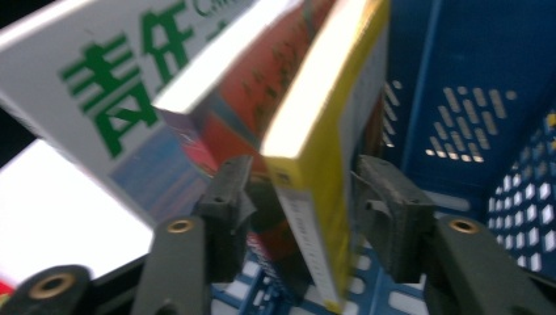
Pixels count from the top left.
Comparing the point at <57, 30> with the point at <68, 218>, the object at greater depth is the point at <68, 218>.
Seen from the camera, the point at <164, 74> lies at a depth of 17.2 cm.
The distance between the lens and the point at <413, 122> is 21.6 cm.
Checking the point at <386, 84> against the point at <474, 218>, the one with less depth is the point at <386, 84>.
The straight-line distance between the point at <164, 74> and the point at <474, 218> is 31.6 cm.
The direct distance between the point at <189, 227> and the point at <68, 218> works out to 44.5 cm.
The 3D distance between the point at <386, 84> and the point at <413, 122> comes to 5.0 cm.
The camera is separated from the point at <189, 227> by 6.6 cm.
